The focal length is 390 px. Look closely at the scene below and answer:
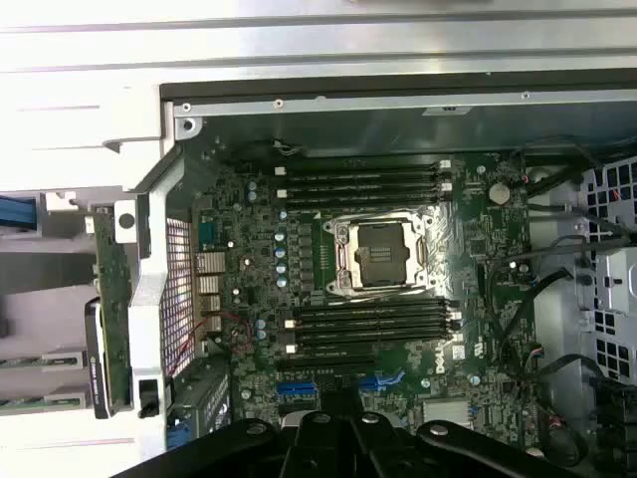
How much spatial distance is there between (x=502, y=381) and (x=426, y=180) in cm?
20.0

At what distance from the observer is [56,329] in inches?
14.26

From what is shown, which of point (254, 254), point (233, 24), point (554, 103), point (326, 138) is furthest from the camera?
point (233, 24)

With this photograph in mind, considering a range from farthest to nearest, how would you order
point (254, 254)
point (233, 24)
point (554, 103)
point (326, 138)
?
point (233, 24) → point (254, 254) → point (326, 138) → point (554, 103)

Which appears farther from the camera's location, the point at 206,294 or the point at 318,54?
the point at 318,54

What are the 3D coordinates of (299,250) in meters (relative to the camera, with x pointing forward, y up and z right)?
(0.359, -0.006, -0.017)

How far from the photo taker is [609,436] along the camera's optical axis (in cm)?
32.9

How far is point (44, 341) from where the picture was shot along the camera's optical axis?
36.2cm

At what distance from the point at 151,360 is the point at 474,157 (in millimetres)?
319

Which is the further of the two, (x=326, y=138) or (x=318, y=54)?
(x=318, y=54)

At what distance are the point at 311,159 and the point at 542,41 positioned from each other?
265 mm

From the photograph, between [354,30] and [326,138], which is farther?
[354,30]

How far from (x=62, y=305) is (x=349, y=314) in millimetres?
269

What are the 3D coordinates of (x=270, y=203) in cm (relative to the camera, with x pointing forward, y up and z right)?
(36.0, 3.7, -4.3)

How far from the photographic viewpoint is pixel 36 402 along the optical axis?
1.176 ft

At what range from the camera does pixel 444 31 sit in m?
0.388

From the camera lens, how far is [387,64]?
0.386 metres

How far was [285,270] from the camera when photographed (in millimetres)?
354

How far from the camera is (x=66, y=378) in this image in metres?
0.360

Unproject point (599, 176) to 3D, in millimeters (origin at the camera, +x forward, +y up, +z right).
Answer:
(360, 62, 262)

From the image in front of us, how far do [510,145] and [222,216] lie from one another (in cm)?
26.3

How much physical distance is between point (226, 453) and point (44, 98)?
424 mm

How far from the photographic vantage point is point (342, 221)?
14.15 inches
